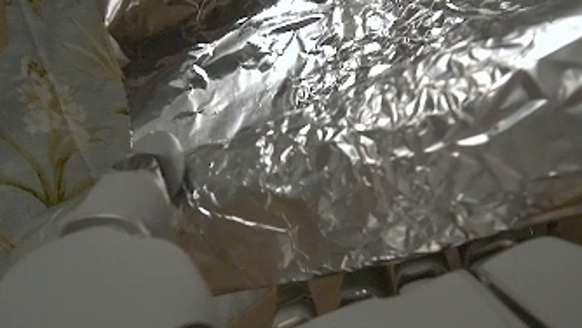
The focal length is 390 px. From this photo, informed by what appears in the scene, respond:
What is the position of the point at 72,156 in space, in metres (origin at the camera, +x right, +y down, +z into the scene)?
(-0.251, -0.006, 0.459)

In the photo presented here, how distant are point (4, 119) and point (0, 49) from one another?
0.240 feet

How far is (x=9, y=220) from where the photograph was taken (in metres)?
0.386

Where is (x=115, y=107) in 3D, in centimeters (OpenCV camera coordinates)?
(-23.2, -6.7, 53.3)

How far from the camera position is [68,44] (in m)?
0.505

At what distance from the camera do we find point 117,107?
535 millimetres

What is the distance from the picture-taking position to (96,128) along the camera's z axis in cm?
49.7

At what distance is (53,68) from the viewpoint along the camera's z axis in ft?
1.563

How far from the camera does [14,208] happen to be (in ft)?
1.294

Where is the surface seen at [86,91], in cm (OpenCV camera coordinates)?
(-25.5, -8.1, 50.4)

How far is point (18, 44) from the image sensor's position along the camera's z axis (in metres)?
0.452

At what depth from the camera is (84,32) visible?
0.533 metres

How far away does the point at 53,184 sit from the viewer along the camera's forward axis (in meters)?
0.431
